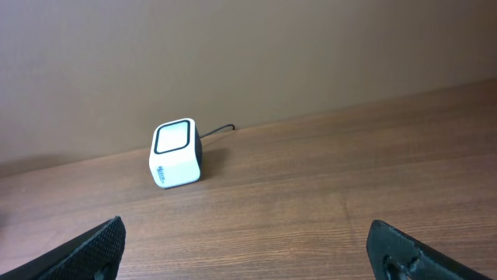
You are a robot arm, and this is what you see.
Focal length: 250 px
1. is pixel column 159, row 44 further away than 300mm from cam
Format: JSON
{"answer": true}
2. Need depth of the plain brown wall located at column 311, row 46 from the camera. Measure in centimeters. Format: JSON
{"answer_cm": 53.8}
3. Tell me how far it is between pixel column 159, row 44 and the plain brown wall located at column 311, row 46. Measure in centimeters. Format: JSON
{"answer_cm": 33.4}
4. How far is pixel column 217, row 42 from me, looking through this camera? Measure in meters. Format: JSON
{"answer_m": 0.548}
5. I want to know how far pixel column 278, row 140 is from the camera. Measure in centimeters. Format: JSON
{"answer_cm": 53.7}
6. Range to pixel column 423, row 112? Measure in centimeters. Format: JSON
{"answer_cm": 49.2}
